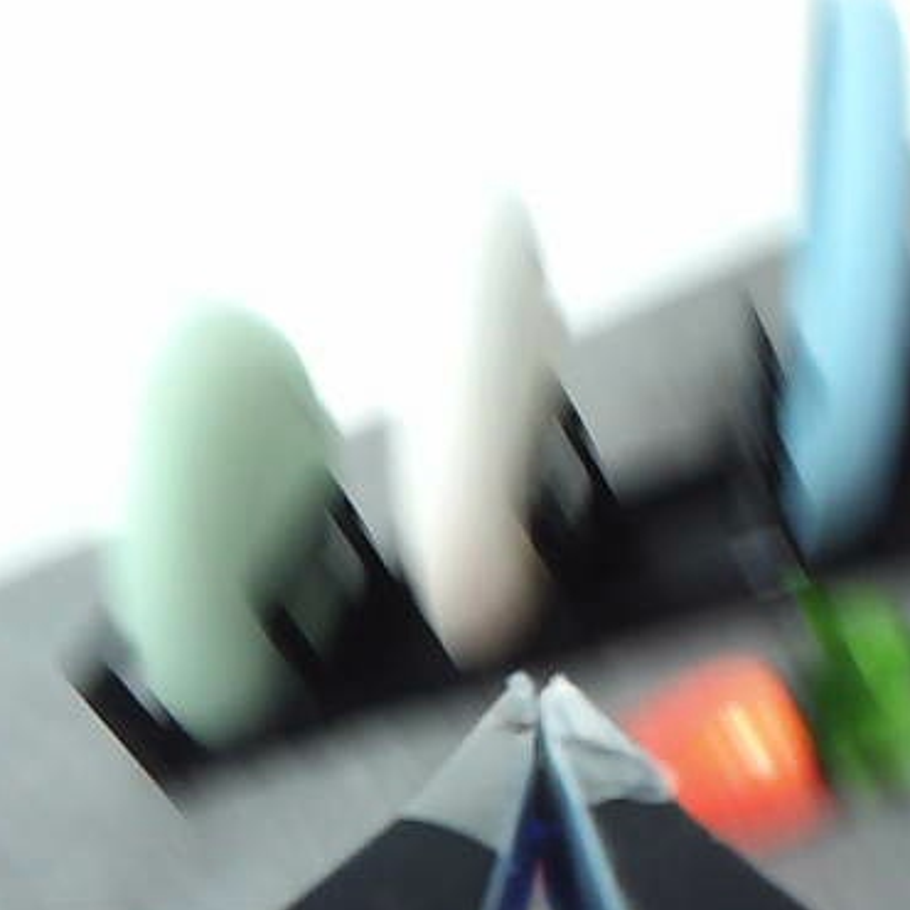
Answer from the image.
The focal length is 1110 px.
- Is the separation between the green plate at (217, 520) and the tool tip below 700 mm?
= yep
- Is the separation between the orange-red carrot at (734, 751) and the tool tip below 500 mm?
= yep
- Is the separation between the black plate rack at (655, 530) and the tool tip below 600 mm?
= yep
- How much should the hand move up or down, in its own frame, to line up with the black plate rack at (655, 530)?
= down 135 mm
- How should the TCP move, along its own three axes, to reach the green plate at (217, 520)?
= left 126 mm, down 93 mm, forward 289 mm
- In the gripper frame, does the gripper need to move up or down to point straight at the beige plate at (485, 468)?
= down
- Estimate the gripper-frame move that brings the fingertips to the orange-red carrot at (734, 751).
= right 59 mm, down 120 mm, forward 170 mm
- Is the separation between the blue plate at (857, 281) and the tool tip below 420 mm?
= yep
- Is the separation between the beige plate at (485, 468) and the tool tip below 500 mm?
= yep
